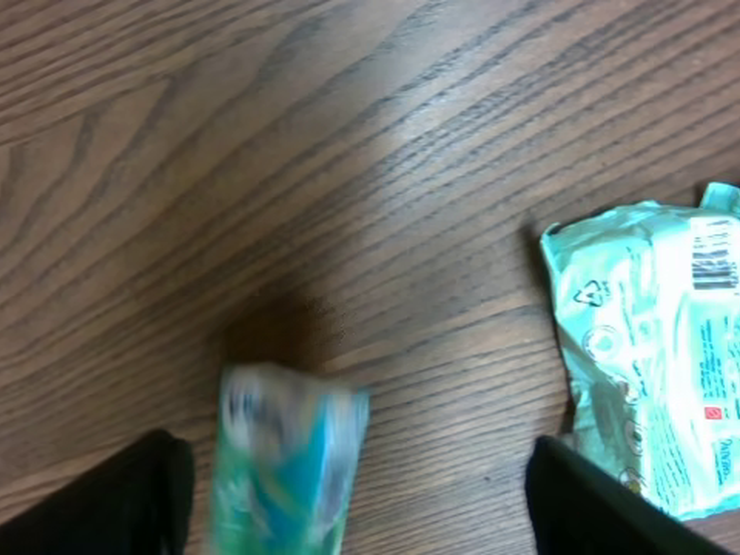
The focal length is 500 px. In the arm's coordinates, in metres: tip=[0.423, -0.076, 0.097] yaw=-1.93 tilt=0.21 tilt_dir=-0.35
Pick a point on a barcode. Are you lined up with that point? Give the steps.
Barcode: pixel (716, 239)
Where the gripper would land: (357, 303)
Gap right in the picture ≈ 0.120 m
Gap up in the picture ≈ 0.029 m
Picture right, in the arm's axes = (cos(yaw), sin(yaw)) = (cos(-1.93), sin(-1.93)) = (-0.352, -0.936)
Picture up, in the arm's axes = (-sin(yaw), cos(yaw)) = (0.936, -0.352)
Move = gap right · picture right + gap up · picture up = 0.120 · (-0.352, -0.936) + 0.029 · (0.936, -0.352) = (-0.015, -0.123) m
New position = tip + move = (0.423, -0.076) + (-0.015, -0.123) = (0.408, -0.199) m
Length of the move = √((-0.015)² + (-0.123)²) = 0.124 m
Lined up (within 0.02 m)? 0.124 ≥ 0.02, so no
